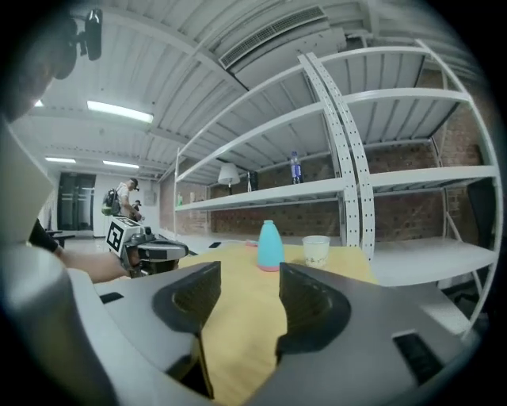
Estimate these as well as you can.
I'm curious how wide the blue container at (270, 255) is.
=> 70mm.
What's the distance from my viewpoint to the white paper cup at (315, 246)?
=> 272mm.
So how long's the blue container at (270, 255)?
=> 144mm.
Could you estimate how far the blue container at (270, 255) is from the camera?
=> 315mm.
